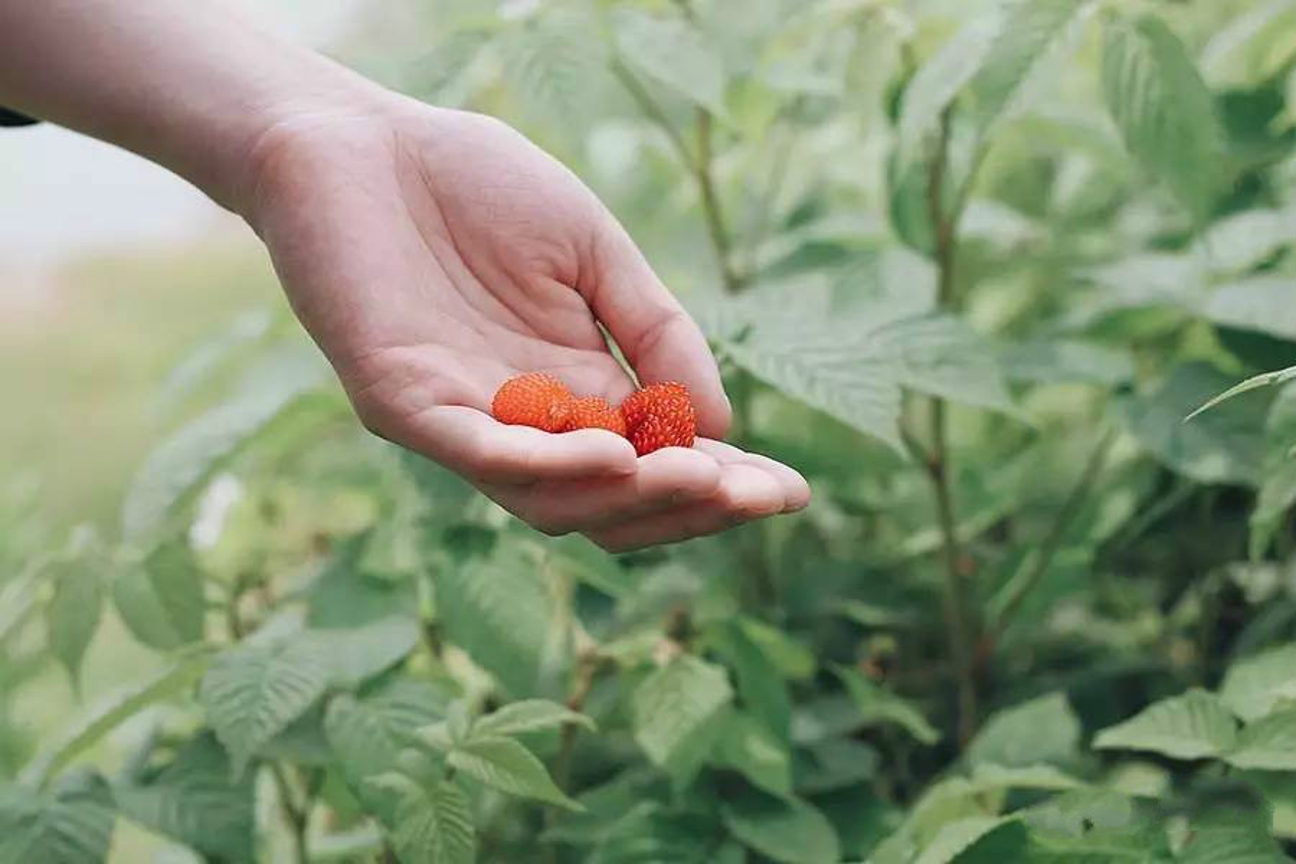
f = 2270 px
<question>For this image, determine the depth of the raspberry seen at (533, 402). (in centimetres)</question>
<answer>56.0 centimetres</answer>
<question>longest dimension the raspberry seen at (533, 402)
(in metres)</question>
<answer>0.019 metres</answer>
